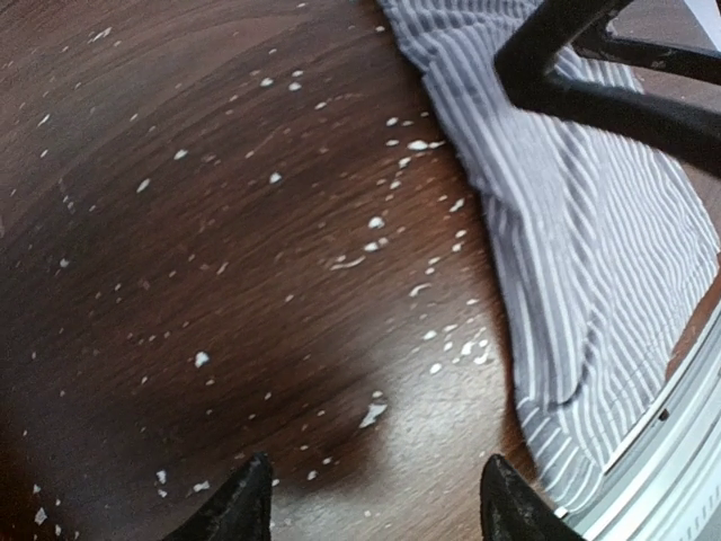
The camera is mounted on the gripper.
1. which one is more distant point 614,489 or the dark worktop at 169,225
Point 614,489
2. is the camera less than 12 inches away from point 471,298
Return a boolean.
True
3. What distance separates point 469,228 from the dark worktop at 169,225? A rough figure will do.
Approx. 12 centimeters
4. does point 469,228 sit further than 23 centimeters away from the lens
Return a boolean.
False
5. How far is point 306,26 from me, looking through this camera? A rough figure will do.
Approx. 15 centimeters
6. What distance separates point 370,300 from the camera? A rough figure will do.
Approx. 14 centimeters
